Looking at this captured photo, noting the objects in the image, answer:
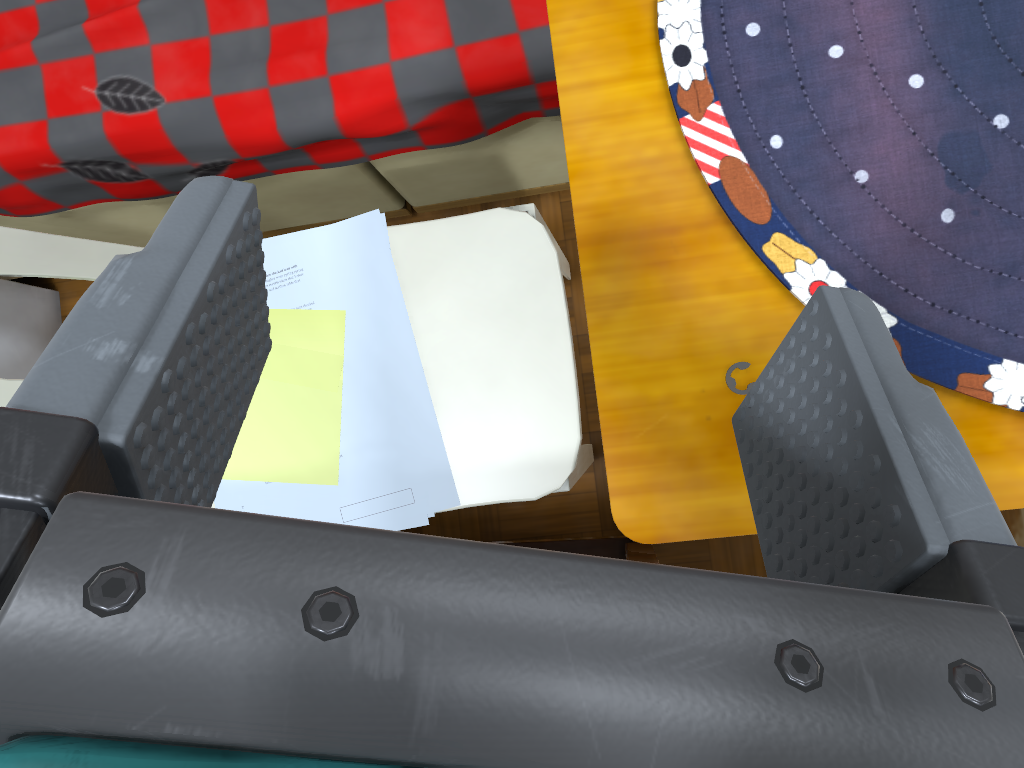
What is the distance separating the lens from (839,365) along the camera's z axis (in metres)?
0.113

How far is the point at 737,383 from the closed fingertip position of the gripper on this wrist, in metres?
0.177

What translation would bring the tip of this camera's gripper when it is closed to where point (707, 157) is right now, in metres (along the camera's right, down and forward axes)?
(0.076, -0.079, 0.155)

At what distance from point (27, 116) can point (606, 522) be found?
0.836 metres

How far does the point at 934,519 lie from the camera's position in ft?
0.298

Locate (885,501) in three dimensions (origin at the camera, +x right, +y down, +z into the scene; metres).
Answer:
(0.051, 0.016, 0.097)

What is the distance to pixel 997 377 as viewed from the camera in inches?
10.58

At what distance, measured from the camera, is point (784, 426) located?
5.00 inches

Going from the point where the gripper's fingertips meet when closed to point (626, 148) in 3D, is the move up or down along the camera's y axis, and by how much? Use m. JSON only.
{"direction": "up", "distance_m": 0.085}

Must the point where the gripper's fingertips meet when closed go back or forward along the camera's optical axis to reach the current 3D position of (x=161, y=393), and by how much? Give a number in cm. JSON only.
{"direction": "back", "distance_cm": 4.6}

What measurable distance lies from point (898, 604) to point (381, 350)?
2.077 ft

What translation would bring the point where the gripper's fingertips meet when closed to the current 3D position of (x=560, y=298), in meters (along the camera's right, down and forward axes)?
(0.042, -0.068, 0.530)

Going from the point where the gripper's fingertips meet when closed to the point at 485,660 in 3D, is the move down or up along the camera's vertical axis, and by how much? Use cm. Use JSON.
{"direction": "down", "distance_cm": 3.6}

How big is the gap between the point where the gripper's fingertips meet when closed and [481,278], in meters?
0.549

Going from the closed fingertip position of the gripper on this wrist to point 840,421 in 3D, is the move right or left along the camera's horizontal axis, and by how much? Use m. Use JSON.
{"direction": "right", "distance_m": 0.048}

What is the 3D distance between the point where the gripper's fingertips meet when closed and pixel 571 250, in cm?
93.9

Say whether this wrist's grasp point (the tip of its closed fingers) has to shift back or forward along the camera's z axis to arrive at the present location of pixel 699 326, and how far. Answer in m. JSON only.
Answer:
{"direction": "forward", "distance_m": 0.156}

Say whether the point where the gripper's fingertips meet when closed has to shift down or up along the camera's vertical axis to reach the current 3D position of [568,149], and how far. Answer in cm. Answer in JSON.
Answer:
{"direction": "up", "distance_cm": 8.6}

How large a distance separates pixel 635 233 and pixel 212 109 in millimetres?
535

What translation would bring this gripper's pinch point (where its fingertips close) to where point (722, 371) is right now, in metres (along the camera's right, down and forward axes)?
(0.082, 0.007, 0.154)
